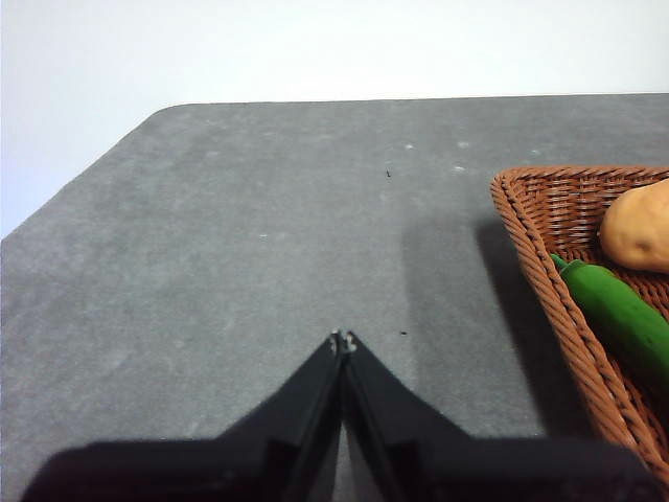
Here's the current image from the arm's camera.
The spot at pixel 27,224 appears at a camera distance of 445 mm.
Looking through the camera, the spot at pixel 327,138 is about 615 mm away.
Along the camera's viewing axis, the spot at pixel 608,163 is 520 mm out.
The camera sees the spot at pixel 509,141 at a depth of 584 mm.
